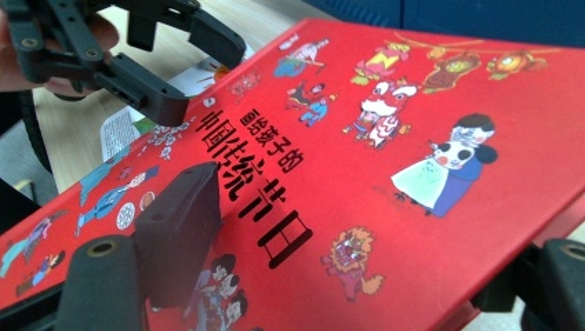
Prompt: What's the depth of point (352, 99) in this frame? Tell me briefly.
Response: 10.8 cm from the camera.

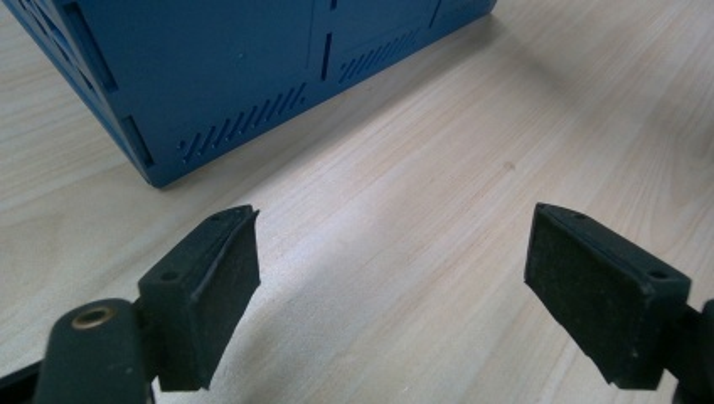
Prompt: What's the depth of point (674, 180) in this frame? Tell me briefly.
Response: 21.1 cm from the camera.

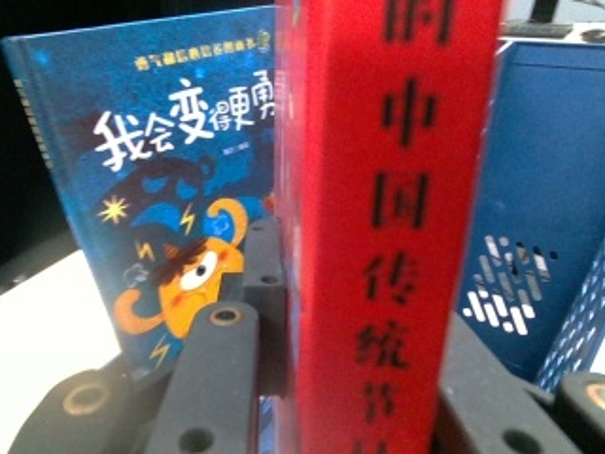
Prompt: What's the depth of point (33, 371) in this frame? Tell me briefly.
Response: 36.5 cm from the camera.

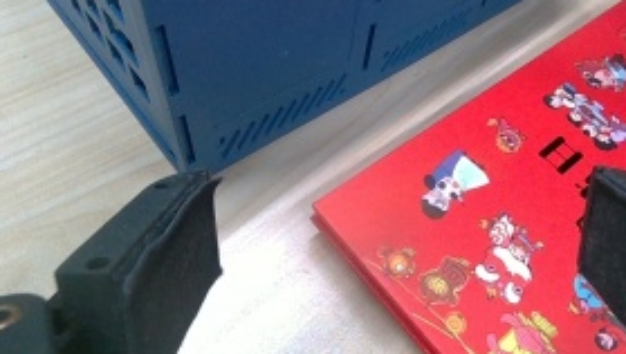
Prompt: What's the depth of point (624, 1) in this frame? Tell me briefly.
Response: 23.5 cm from the camera.

